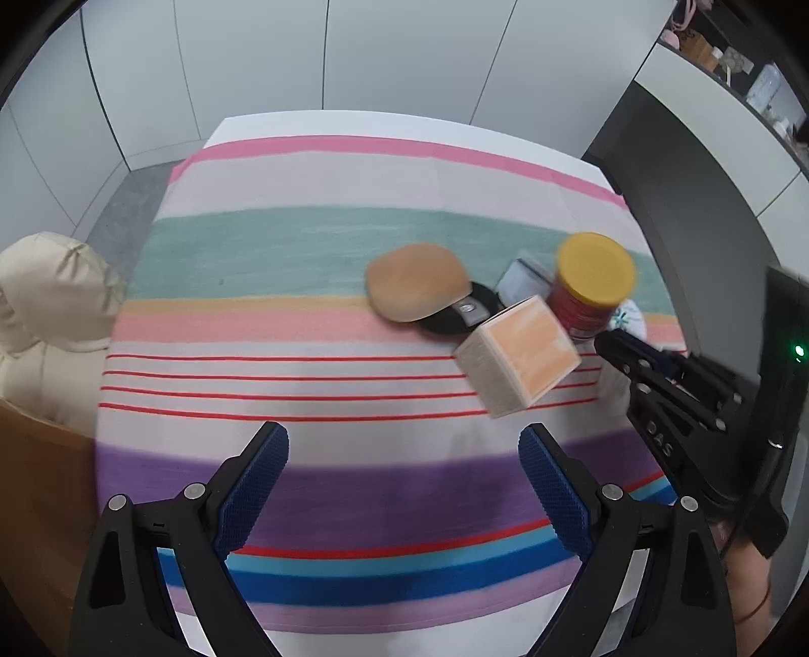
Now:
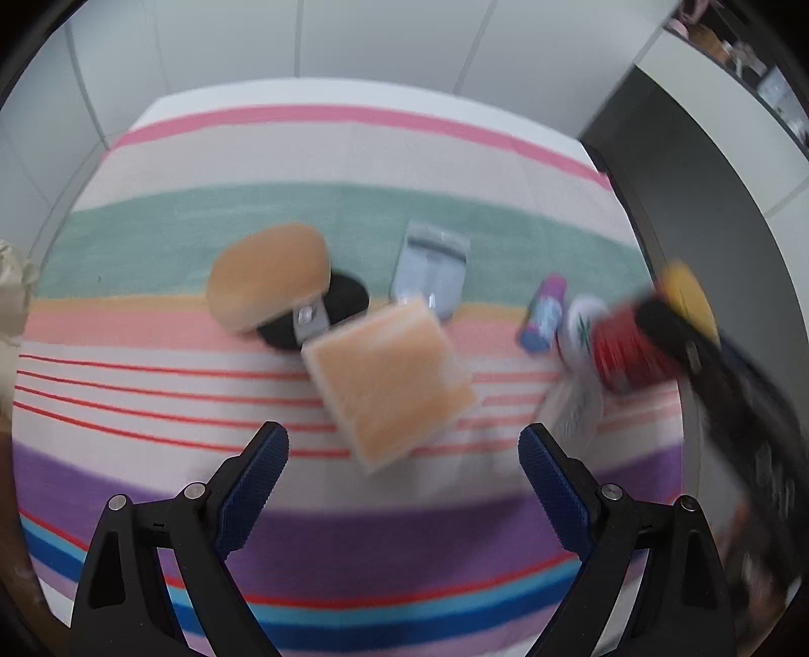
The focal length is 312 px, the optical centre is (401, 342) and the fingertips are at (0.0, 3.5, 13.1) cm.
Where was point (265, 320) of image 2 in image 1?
[433, 314]
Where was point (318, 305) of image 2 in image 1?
[475, 302]
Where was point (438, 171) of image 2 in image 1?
[508, 203]
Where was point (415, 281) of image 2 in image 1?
[516, 288]
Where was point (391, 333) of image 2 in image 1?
[528, 317]
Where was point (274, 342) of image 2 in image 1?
[429, 331]
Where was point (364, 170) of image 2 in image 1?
[456, 200]
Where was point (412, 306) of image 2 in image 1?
[534, 301]
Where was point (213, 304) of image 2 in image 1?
[378, 302]
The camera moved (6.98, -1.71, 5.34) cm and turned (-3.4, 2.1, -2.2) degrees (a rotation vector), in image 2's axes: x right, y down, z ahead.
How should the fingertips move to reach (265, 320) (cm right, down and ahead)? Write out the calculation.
Same point in image 1: (433, 314)
Lens distortion: small
With the camera's turn undone = (433, 314) rotated by (3.4, -2.1, 2.2) degrees = (423, 296)
Parallax in x = 423 - 265 = 158 px
Pixels from centre = 423 - 401 = 22 px
Depth = (focal length * move right - pixels from centre * move ahead) / parallax = (312 * 6.98 - 22 * 5.34) / 158 = (2177.76 - 117.48) / 158 = 2060.28 / 158 = 13.0 cm
Right of the camera ≈ -6.1 cm
Down from the camera ≈ -1.0 cm
From the fingertips = (right, down, depth) - fingertips = (-6.1, -1.0, 13.0) - (0.0, 3.5, 13.1) = (-6.1, -4.5, -0.1) cm
Would the fingertips close on that exact spot? no
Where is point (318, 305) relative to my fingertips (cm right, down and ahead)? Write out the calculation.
Same point in image 1: (475, 302)
Lens distortion: small
With the camera's turn undone = (475, 302) rotated by (3.4, -2.1, 2.2) degrees = (465, 286)
Parallax in x = 465 - 318 = 147 px
Pixels from centre = 465 - 401 = 64 px
Depth = (focal length * move right - pixels from centre * move ahead) / parallax = (312 * 6.98 - 64 * 5.34) / 147 = (2177.76 - 341.76) / 147 = 1836 / 147 = 12.5 cm
Right of the camera = (x - centre x) * depth / focal length = (318 - 401) * 12.5 / 312 = -3.3 cm
Down from the camera = (y - centre y) * depth / focal length = (305 - 342) * 12.5 / 312 = -1.5 cm
From the fingertips = (right, down, depth) - fingertips = (-3.3, -1.5, 12.5) - (0.0, 3.5, 13.1) = (-3.3, -5.0, -0.6) cm
Would the fingertips close on that exact spot? no
